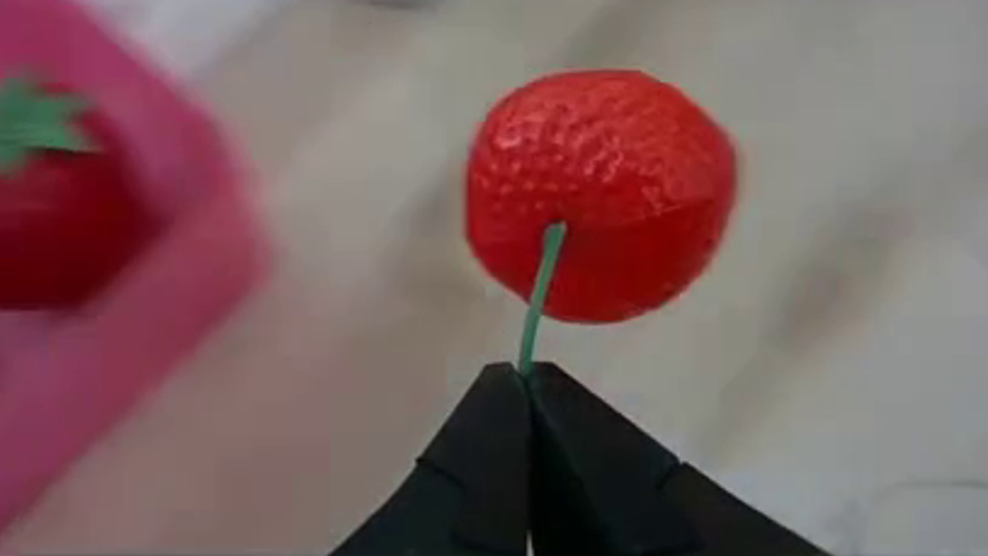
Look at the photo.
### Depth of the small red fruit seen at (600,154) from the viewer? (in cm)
Close to 10.5 cm.

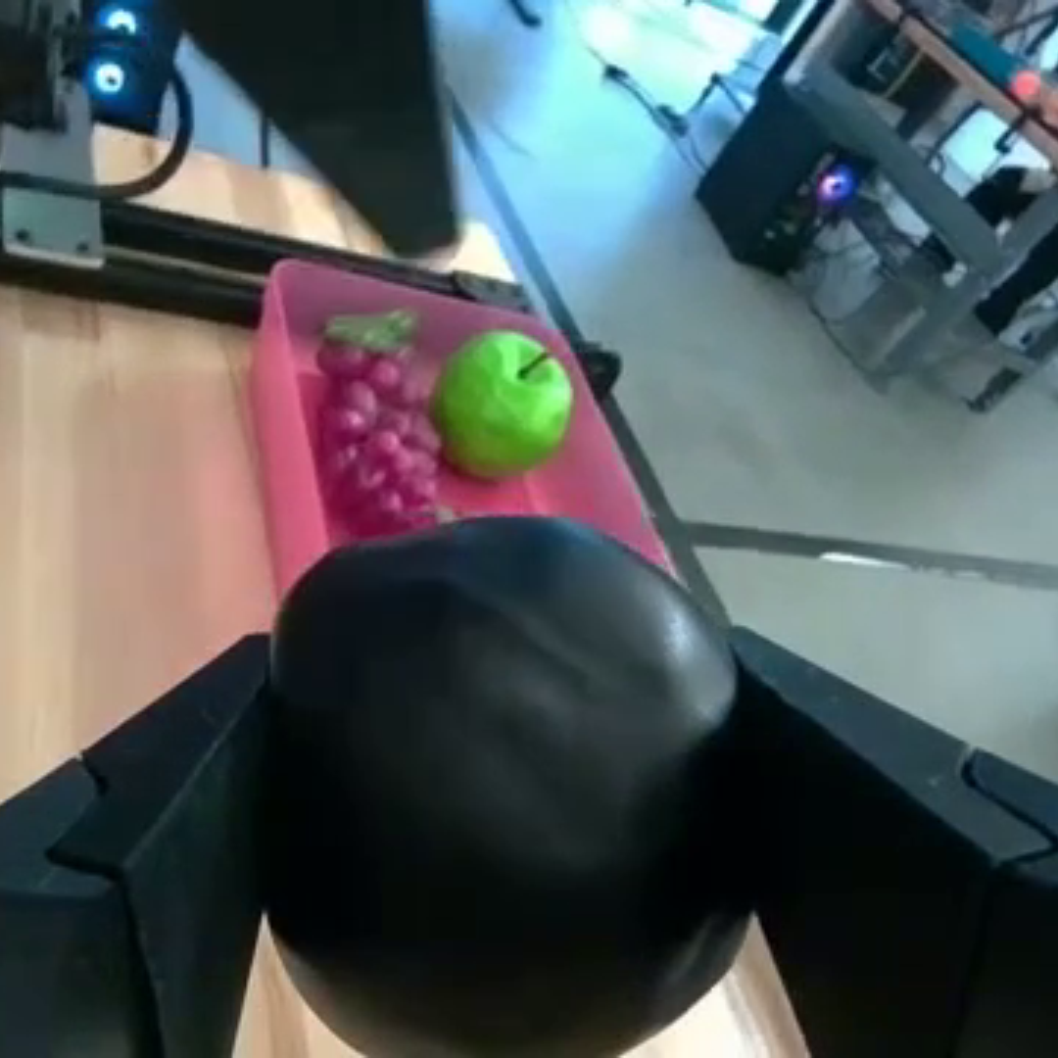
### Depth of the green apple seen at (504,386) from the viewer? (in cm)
Close to 51.9 cm.

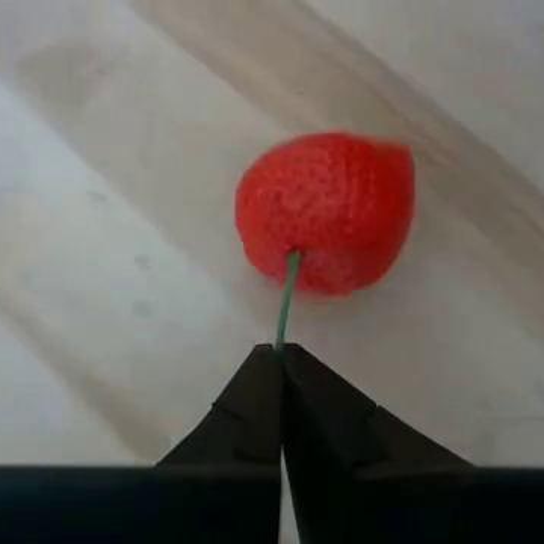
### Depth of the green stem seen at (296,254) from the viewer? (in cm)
Close to 10.6 cm.

